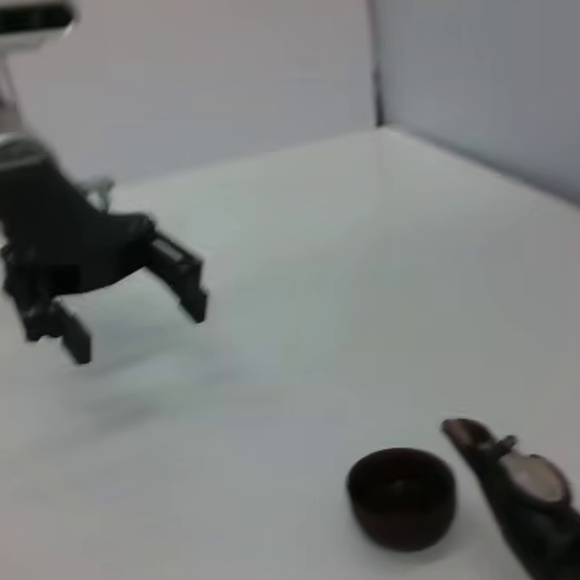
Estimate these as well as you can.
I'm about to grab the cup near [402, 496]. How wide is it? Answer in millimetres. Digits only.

50

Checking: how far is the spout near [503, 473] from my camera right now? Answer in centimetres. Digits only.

28.6

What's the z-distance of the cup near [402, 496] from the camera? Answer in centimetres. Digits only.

41.3

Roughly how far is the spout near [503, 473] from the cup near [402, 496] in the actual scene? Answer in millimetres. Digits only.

131

